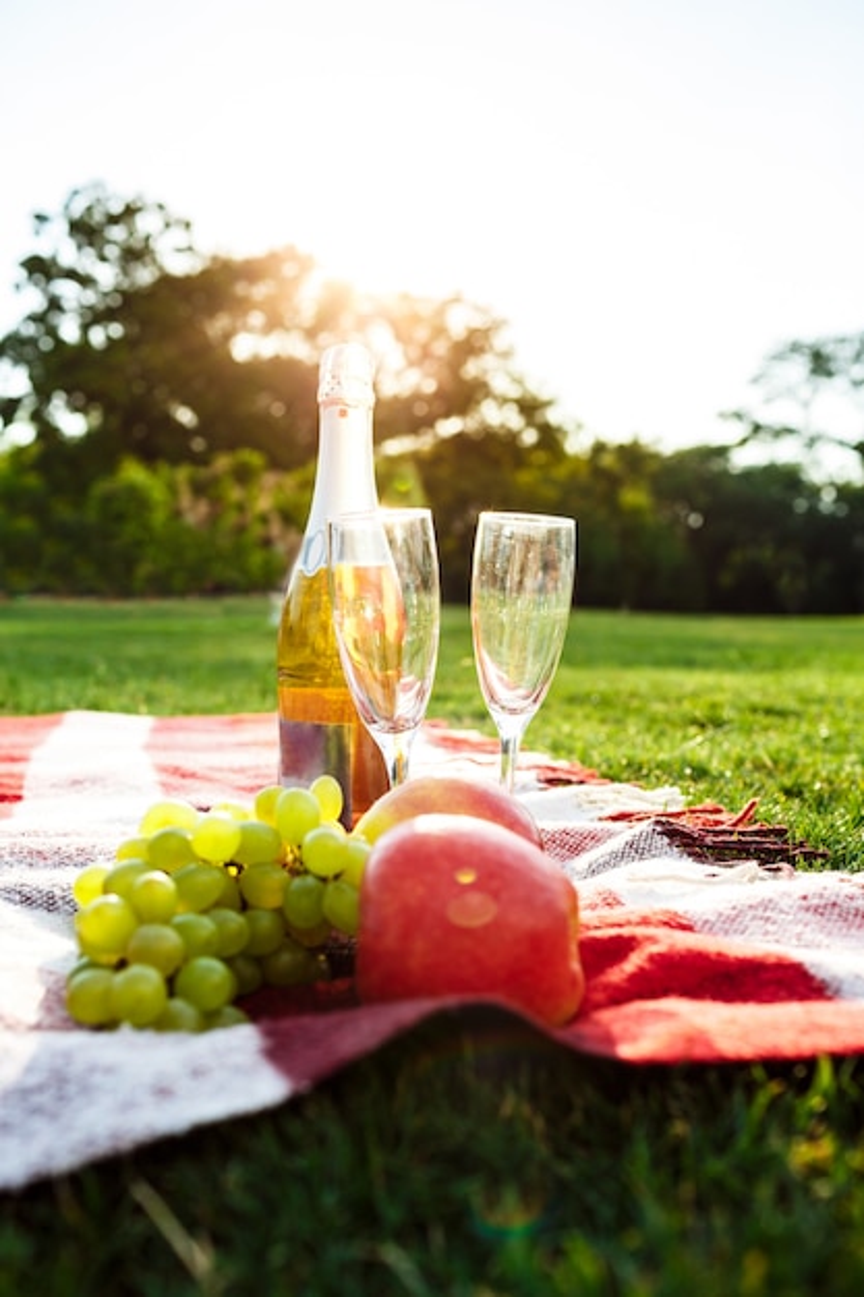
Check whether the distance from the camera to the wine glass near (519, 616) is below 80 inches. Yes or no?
Yes.
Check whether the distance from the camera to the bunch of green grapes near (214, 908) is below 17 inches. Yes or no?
No.
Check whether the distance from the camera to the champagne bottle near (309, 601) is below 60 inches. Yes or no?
Yes.
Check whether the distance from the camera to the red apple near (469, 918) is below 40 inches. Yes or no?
Yes.
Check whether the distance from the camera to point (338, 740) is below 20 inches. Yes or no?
No.
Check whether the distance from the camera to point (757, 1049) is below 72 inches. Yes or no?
Yes.
